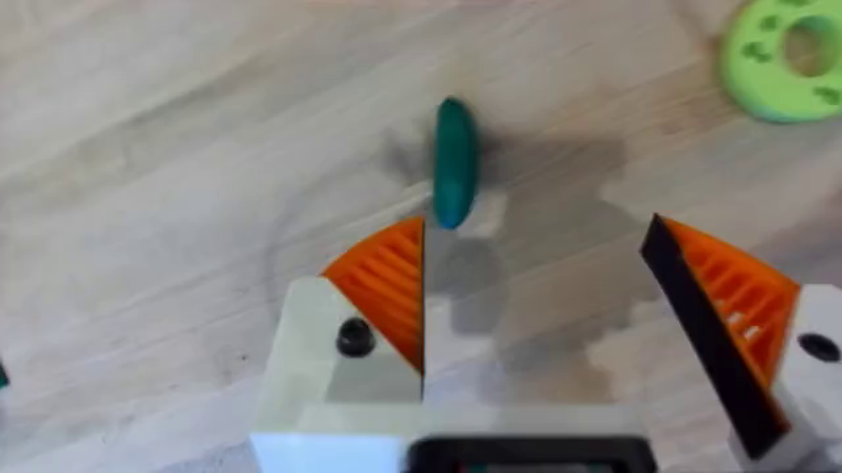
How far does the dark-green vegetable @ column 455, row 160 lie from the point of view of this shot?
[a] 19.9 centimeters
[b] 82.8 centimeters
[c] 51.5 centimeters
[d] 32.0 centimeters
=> d
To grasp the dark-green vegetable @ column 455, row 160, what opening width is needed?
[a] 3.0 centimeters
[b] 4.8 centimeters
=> a
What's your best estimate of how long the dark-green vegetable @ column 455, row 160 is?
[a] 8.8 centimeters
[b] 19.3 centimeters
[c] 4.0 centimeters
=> a
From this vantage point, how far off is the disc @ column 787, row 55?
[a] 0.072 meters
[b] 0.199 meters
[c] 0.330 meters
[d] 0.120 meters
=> c
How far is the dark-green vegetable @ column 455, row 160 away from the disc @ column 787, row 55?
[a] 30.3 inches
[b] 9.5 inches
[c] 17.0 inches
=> b
